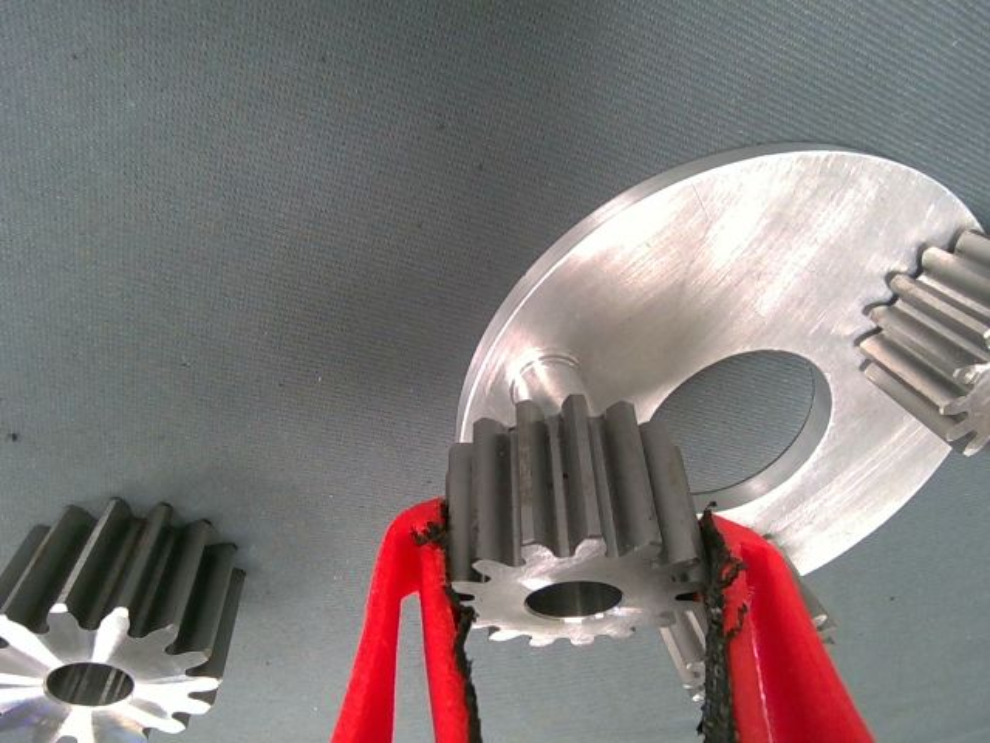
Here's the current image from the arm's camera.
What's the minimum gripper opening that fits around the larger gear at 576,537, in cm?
3.5 centimeters
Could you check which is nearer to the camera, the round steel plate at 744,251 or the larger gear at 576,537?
the larger gear
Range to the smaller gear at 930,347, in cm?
12.2 centimeters
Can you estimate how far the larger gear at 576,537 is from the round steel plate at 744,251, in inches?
2.9 inches
